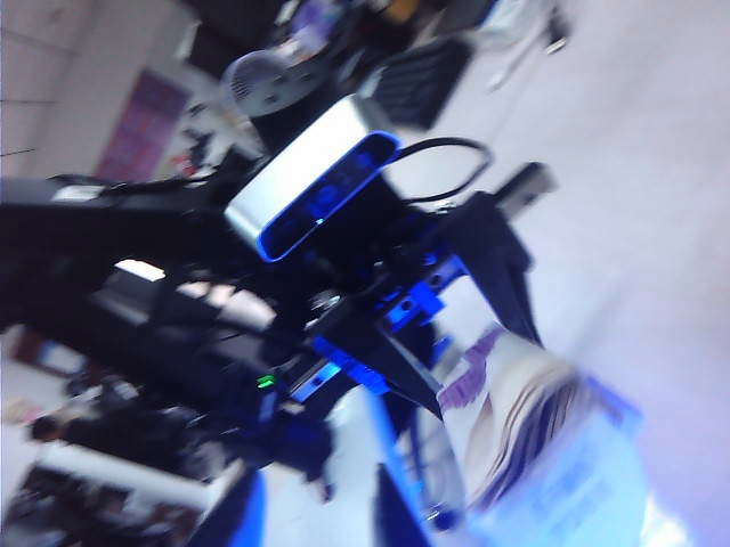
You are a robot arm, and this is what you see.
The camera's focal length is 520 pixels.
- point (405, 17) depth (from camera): 45.6 inches
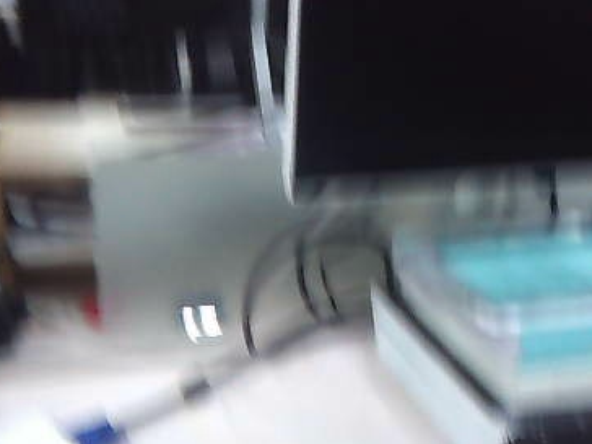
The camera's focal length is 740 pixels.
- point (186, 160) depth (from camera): 23.3 inches
